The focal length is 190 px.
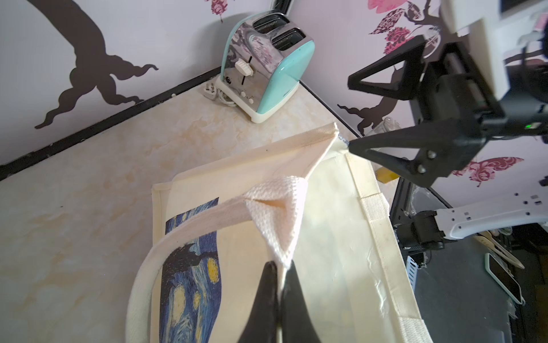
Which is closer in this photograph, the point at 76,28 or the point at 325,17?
the point at 76,28

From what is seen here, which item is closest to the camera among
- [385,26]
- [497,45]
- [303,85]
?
[497,45]

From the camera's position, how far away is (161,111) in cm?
48.5

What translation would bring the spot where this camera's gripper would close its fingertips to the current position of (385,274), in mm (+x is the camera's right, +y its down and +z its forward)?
(138, 78, 144)

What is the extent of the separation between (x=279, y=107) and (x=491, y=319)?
0.915 meters

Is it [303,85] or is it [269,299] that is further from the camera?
[303,85]

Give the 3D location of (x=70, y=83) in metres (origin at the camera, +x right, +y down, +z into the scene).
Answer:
(-0.383, -0.141, 0.357)

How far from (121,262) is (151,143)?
23.4 cm

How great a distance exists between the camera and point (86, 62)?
358 millimetres

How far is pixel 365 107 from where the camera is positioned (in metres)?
0.765

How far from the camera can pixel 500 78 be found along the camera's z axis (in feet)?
0.450

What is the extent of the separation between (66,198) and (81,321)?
19.1 centimetres

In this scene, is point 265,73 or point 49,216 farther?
point 265,73

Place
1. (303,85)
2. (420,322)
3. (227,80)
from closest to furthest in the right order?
(420,322) → (227,80) → (303,85)

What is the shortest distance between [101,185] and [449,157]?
52.6 centimetres

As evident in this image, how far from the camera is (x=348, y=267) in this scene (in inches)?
9.74

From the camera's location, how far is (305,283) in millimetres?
234

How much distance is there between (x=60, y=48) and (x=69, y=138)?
0.541ft

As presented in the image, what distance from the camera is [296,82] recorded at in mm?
645

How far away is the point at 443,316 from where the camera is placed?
53.5 centimetres

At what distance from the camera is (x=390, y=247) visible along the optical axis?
0.253 m

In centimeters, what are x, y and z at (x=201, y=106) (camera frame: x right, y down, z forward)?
(-20.8, -15.2, 53.6)

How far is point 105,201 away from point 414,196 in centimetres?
92.6

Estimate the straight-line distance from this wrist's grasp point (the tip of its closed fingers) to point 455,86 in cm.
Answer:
19.3

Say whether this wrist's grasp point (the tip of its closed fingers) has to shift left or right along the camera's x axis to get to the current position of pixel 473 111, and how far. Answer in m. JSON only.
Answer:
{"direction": "right", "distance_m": 0.147}

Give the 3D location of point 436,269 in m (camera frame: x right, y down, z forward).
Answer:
(0.509, 0.311, 0.603)

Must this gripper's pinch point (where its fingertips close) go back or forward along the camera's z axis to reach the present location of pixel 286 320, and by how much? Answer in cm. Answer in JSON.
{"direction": "back", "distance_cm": 3.3}
